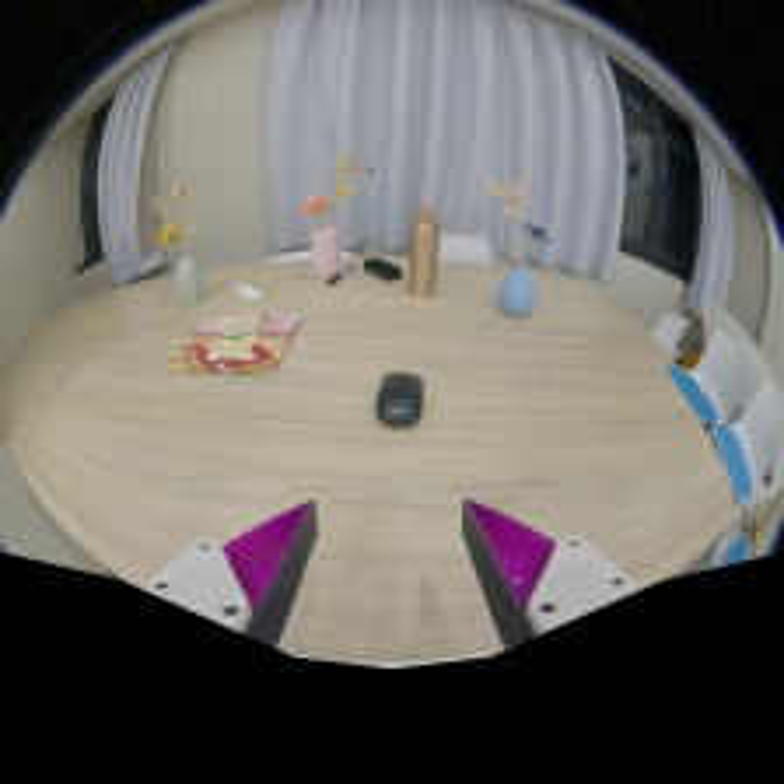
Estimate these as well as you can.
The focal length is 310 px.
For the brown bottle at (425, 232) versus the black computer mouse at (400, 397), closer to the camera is the black computer mouse.
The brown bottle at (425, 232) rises 21 cm from the tabletop.
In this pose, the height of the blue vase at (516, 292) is 11 cm.
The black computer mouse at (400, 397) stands 3 cm high.
